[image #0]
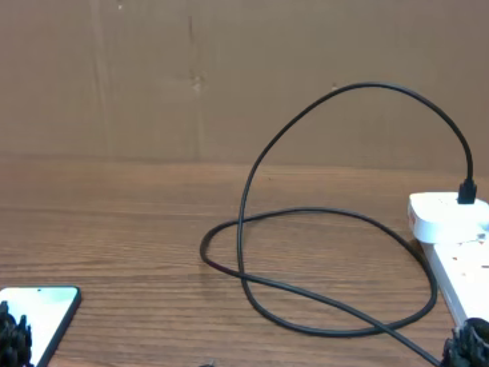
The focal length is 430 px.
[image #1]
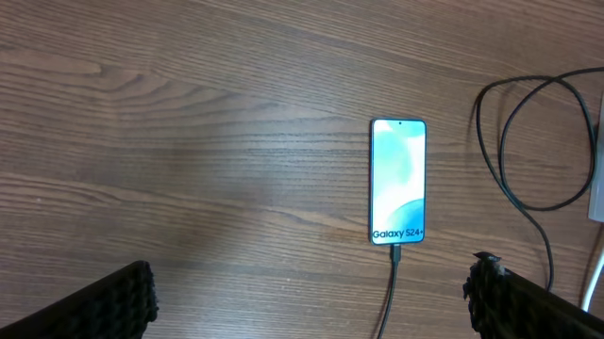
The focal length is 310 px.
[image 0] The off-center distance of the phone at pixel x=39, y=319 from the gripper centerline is 17 cm left.
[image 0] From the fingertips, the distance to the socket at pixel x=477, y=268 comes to 33 cm.
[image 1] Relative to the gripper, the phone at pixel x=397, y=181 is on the right.
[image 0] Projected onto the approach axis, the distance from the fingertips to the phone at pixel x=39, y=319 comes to 20 cm.
